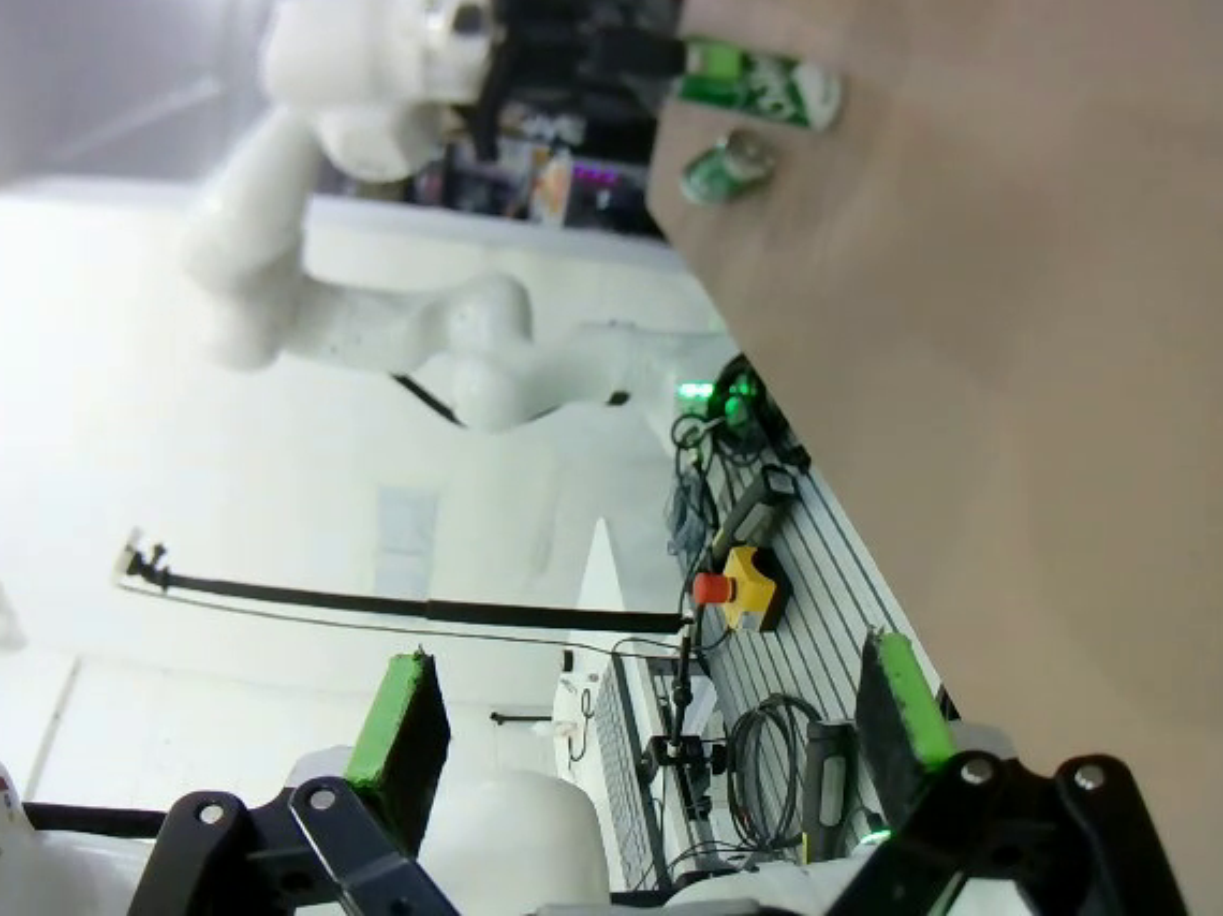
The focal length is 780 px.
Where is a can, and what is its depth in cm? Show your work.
Location: (730, 170)
Edges: (712, 149), (742, 194)
Apparent span = √((742 - 712)² + (194 - 149)²) = 54 px
Real span ≈ 5.2 cm
Distance = focal length × real span / apparent span = 780 × 5.2 / 54 = 75.1 cm
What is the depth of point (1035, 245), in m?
0.342
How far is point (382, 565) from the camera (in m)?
2.242
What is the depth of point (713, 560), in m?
0.994
